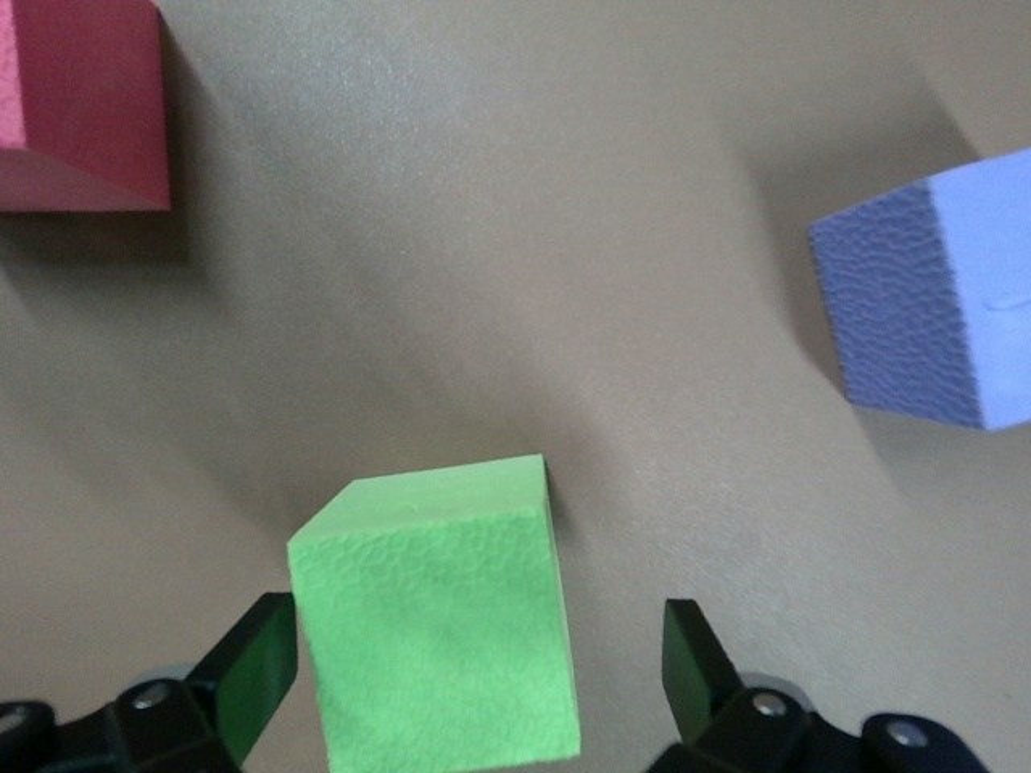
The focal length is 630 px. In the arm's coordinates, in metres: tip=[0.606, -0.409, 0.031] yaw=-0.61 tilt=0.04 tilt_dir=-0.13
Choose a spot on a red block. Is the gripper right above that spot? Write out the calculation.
Red block: pixel (84, 148)
Where the gripper would land: (481, 629)
Offset right in the image ≈ -0.088 m
Offset up in the image ≈ 0.123 m
Image right, in the arm's axes = (cos(yaw), sin(yaw)) = (cos(-0.61), sin(-0.61)) = (0.820, -0.573)
Image up, in the arm's axes = (-sin(yaw), cos(yaw)) = (0.573, 0.820)
Move = offset right · image right + offset up · image up = -0.088 · (0.820, -0.573) + 0.123 · (0.573, 0.820) = (-0.002, 0.151) m
New position = tip + move = (0.606, -0.409) + (-0.002, 0.151) = (0.604, -0.258) m
Length of the move = √((-0.002)² + 0.151²) = 0.151 m
Lined up (within 0.02 m)? 0.151 ≥ 0.02, so no
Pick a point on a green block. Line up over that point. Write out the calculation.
Green block: pixel (427, 586)
Where the gripper would land: (481, 629)
Offset right in the image ≈ -0.010 m
Offset up in the image ≈ 0.022 m
Image right, in the arm's axes = (cos(yaw), sin(yaw)) = (cos(-0.61), sin(-0.61)) = (0.820, -0.573)
Image up, in the arm's axes = (-sin(yaw), cos(yaw)) = (0.573, 0.820)
Move = offset right · image right + offset up · image up = -0.010 · (0.820, -0.573) + 0.022 · (0.573, 0.820) = (0.004, 0.024) m
New position = tip + move = (0.606, -0.409) + (0.004, 0.024) = (0.610, -0.385) m
Length of the move = √(0.004² + 0.024²) = 0.024 m
Lined up to begin with (within 0.02 m)? 0.024 ≥ 0.02, so no
